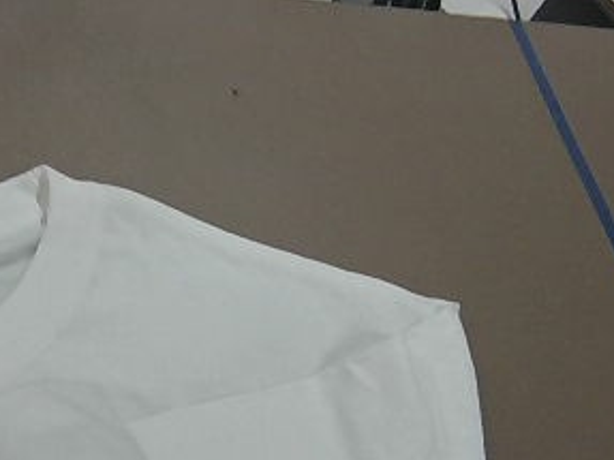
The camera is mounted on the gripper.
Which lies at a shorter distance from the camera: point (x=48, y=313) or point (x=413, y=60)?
Point (x=48, y=313)
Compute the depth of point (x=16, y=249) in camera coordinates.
0.423 metres
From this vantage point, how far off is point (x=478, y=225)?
0.540 metres
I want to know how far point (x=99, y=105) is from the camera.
0.488 metres
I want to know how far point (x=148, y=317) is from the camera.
0.429 metres
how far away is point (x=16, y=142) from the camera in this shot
0.456 metres
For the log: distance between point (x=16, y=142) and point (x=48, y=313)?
0.092 metres
